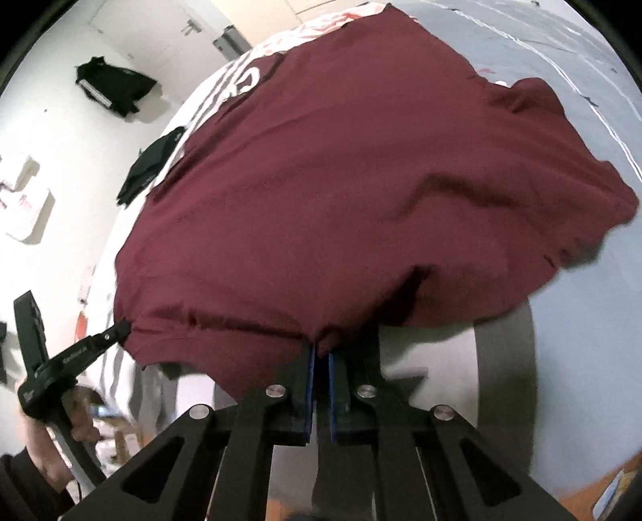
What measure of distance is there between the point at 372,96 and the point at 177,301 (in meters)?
0.256

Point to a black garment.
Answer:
(112, 88)

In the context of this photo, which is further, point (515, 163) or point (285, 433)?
point (515, 163)

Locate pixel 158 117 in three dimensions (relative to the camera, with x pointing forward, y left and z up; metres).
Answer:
(1.733, 1.689, 1.667)

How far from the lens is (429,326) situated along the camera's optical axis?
0.111m

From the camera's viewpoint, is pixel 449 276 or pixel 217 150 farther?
pixel 217 150

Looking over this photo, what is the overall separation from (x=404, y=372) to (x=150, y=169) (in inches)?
27.26

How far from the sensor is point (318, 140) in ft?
0.612

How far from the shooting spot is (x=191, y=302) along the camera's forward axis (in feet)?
0.576

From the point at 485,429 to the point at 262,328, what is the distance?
13.4 cm

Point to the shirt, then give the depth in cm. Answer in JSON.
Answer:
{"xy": [361, 192], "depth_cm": 14.5}

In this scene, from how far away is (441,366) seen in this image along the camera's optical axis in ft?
0.333

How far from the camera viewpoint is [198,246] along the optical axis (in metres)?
0.207

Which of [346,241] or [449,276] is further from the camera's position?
[346,241]

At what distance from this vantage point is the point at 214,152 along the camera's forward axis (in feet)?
0.947

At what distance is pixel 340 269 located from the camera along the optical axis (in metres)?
0.129

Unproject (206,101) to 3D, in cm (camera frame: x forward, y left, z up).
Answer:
(53.2, 34.0, 52.2)

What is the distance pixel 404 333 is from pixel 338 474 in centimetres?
8.0

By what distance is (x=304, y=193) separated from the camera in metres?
0.170
